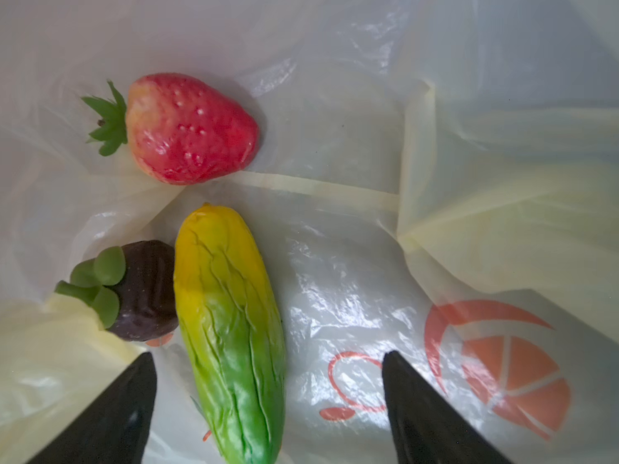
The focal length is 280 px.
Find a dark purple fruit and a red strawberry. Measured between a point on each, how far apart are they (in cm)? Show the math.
Dark purple fruit: at (142, 294), depth ≈ 15.7 cm
Red strawberry: at (189, 129), depth ≈ 14.2 cm
Offset across the image ≈ 8.8 cm
Depth offset = 15.7 − 14.2 = 1.5 cm
Total distance = √(offset across the image² + depth offset²) = √(8.8² + 1.5²) = 8.9 cm
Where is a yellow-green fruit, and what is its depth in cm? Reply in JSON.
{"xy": [228, 319], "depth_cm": 12.9}
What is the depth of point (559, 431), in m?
0.12
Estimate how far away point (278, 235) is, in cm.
16.6
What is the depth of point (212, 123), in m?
0.14
